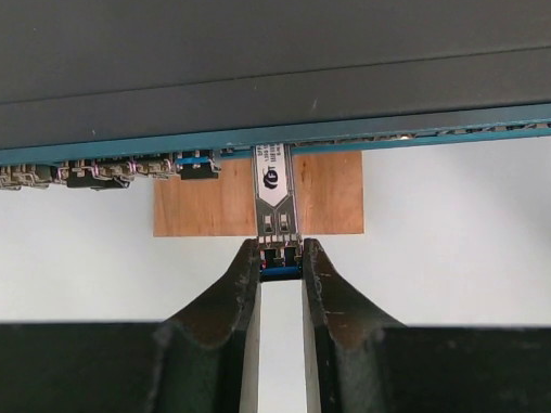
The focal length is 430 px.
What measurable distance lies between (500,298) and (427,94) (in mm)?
359

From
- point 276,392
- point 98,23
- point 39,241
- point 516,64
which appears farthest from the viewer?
point 39,241

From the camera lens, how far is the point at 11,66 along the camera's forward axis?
0.482 feet

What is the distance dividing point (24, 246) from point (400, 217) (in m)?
0.420

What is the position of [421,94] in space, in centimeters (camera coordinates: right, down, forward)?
(4.3, -3.3, 12.3)

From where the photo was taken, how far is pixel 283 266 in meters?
0.135

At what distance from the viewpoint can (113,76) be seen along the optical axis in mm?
140

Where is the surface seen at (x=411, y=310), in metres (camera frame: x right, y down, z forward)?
(0.137, 0.104, 0.422)

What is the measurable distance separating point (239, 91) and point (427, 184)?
336mm

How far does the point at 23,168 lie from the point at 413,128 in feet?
0.453

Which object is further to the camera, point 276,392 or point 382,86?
point 276,392

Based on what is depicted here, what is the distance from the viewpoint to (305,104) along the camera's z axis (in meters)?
0.129

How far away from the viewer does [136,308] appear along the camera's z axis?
0.467 metres

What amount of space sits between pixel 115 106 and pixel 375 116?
3.31 inches

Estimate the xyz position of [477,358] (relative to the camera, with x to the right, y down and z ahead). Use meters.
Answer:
(0.015, 0.012, 0.032)

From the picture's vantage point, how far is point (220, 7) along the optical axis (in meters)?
0.135

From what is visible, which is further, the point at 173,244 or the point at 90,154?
the point at 173,244

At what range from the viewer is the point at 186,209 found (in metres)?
0.454

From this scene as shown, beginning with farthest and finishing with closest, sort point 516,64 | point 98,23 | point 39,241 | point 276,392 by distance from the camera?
point 39,241 > point 276,392 > point 98,23 > point 516,64

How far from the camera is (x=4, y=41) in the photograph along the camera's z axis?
0.485ft

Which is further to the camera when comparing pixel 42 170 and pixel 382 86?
pixel 42 170

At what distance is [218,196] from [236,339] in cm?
38.7

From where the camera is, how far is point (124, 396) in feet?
0.102
